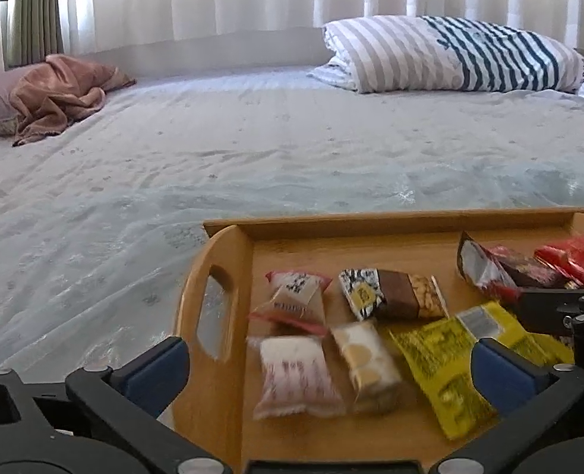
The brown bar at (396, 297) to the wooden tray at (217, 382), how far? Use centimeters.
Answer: roughly 12.0 centimeters
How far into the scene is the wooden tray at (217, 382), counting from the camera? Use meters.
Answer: roughly 0.217 meters
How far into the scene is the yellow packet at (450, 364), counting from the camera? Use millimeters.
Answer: roughly 215 millimeters
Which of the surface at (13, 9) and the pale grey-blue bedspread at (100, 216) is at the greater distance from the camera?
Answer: the surface at (13, 9)
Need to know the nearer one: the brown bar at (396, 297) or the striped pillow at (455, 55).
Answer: the brown bar
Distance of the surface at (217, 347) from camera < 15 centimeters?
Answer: nope
